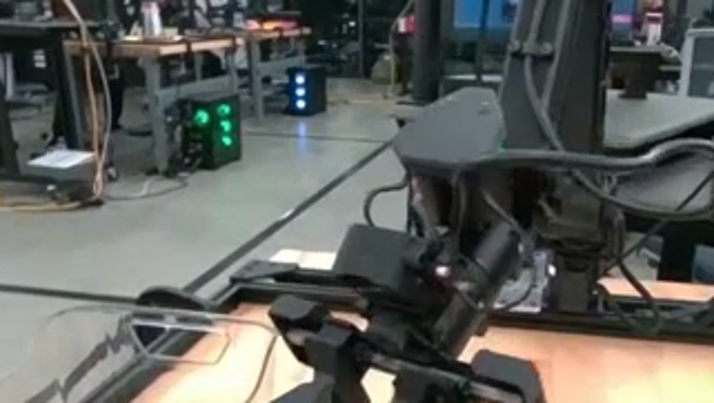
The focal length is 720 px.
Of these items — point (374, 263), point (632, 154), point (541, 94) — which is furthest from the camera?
point (632, 154)

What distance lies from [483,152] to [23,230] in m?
3.668

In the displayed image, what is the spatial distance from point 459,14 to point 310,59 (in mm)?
4657

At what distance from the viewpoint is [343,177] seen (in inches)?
179.11

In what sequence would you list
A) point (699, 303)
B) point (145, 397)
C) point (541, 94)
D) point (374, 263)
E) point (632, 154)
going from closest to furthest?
point (374, 263) → point (541, 94) → point (145, 397) → point (699, 303) → point (632, 154)

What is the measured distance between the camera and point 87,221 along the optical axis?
12.540 ft

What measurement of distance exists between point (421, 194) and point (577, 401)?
0.279 meters

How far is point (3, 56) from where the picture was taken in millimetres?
4324

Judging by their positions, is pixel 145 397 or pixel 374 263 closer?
pixel 374 263

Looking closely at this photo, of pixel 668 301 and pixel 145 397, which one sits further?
pixel 668 301

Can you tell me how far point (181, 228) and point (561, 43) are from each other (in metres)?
3.335

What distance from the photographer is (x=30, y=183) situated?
4.187m

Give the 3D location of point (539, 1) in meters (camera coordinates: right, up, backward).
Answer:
(0.133, 0.144, -0.523)

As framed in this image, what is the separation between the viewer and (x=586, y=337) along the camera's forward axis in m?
0.705

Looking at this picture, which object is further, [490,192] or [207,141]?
[207,141]

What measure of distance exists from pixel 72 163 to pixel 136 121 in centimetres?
107.0

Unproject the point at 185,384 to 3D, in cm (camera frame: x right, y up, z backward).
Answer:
(-14.7, -16.0, -64.4)

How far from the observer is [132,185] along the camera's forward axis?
14.701 ft

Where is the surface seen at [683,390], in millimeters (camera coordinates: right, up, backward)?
(291, -167, -594)

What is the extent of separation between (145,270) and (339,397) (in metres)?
2.876

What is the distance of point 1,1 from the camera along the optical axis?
157.49 inches

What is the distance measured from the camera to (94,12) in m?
4.046

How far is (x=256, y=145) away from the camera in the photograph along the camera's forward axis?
537.7 centimetres
